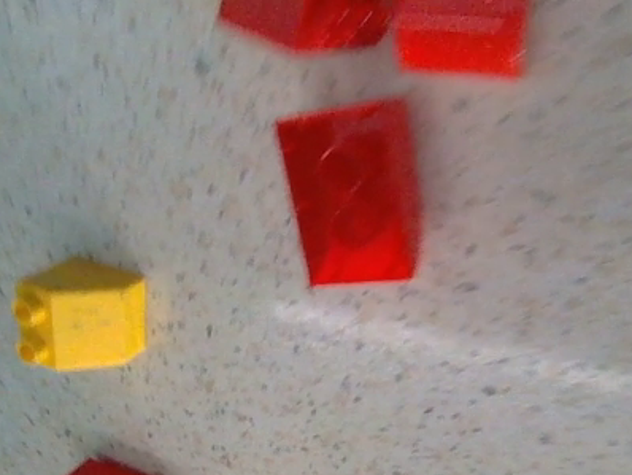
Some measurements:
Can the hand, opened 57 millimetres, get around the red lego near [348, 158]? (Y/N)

Y

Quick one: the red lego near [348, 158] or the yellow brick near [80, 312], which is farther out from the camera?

The yellow brick

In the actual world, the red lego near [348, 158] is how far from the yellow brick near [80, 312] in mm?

Approx. 117 millimetres

